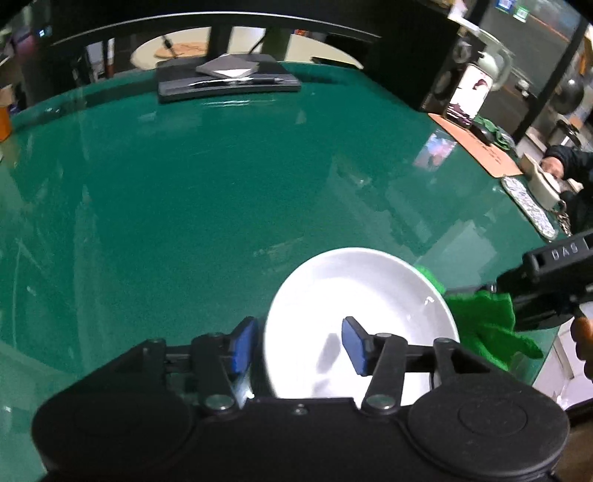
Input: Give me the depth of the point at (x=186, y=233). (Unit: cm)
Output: It's about 19.7 cm away.
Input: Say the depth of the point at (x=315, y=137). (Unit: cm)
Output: Its depth is about 31.4 cm.
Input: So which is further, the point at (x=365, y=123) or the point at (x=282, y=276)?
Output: The point at (x=365, y=123) is more distant.
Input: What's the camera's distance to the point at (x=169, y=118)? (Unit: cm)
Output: Roughly 27.8 cm.
